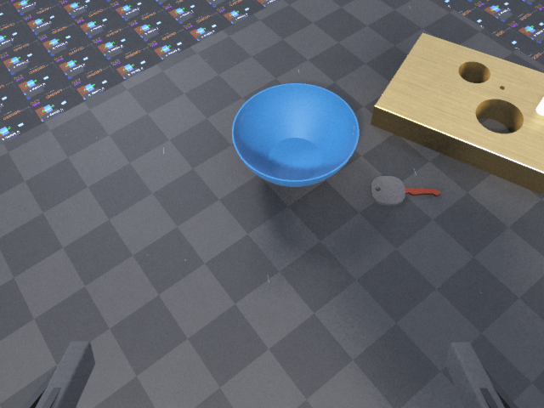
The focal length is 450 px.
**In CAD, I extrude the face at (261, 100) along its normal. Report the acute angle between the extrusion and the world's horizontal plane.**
19 degrees

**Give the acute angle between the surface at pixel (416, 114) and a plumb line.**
90 degrees

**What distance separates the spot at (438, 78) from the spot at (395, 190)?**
11.2 cm

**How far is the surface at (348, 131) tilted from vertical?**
26 degrees

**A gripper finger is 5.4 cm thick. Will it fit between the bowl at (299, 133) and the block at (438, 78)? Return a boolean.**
false

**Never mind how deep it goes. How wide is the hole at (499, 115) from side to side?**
3.7 cm

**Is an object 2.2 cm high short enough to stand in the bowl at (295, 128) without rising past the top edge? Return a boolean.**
true

